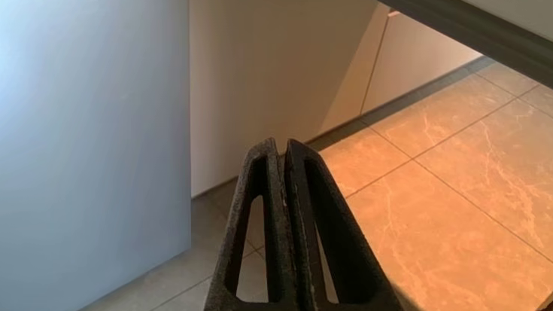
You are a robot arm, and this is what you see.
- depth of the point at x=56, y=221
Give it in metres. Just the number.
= 0.80
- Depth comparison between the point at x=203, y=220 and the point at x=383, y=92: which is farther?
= point at x=383, y=92
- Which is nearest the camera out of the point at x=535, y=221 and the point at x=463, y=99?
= point at x=535, y=221
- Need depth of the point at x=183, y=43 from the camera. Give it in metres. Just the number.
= 0.77
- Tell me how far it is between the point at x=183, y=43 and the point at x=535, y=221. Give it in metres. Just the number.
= 1.07
